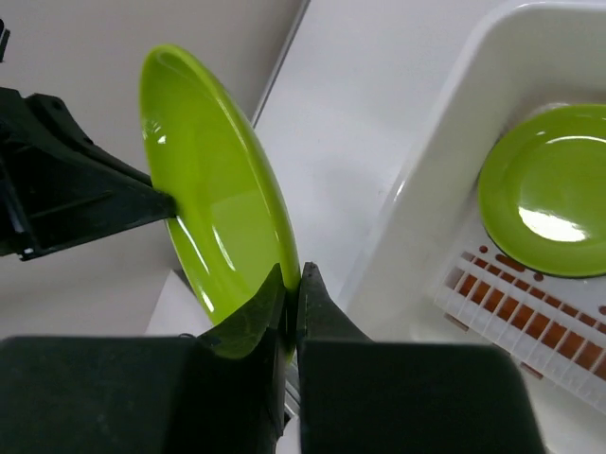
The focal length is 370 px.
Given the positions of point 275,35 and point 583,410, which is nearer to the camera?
point 583,410

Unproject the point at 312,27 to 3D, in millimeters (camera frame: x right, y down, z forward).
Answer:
(3, -328, 615)

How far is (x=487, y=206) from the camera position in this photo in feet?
1.19

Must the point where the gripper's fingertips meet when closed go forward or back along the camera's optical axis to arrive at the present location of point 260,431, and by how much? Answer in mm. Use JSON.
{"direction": "back", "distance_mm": 81}

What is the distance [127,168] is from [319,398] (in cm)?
25.4

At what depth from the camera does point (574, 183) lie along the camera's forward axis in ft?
1.07

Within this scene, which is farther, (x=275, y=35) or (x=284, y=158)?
(x=275, y=35)

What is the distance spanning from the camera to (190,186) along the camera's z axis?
0.22 meters

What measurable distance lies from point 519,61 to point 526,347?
0.26 m

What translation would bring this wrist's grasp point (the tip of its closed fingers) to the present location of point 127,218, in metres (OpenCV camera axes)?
(-0.105, -0.022, 0.073)

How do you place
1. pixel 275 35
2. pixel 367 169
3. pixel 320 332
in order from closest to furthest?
1. pixel 320 332
2. pixel 367 169
3. pixel 275 35

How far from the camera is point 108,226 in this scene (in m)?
0.22

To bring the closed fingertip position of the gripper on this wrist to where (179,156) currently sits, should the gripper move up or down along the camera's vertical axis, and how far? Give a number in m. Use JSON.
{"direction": "up", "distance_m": 0.058}

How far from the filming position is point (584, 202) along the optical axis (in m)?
0.32

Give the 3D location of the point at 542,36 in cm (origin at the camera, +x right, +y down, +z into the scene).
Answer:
(17.5, -14.2, 27.8)

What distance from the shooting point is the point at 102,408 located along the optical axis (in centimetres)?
3.0

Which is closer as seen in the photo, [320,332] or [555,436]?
[320,332]

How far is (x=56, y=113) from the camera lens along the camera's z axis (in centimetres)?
24.3

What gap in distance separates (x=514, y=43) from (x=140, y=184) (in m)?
0.29

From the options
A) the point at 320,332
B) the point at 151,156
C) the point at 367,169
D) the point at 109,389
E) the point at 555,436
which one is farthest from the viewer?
the point at 367,169

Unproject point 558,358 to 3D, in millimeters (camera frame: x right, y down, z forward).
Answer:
(229, 125, 340)

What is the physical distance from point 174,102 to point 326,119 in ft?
1.34

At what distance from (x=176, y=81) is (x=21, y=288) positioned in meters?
0.61

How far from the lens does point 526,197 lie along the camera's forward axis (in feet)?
1.14

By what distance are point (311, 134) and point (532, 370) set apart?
1.392 ft

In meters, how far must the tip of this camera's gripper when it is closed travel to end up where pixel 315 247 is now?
0.41

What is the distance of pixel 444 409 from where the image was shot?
30mm
